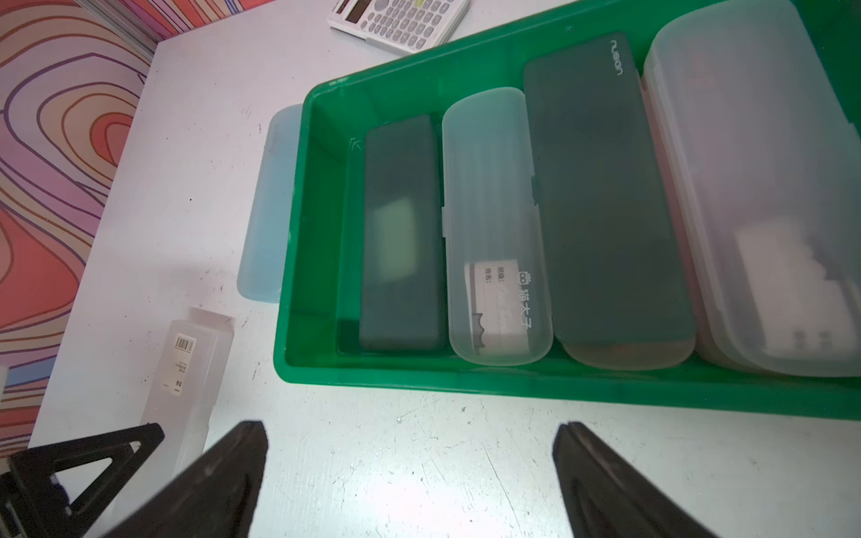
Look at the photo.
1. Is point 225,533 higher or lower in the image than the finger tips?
lower
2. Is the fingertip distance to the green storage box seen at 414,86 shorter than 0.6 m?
yes
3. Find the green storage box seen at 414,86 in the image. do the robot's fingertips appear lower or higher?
lower
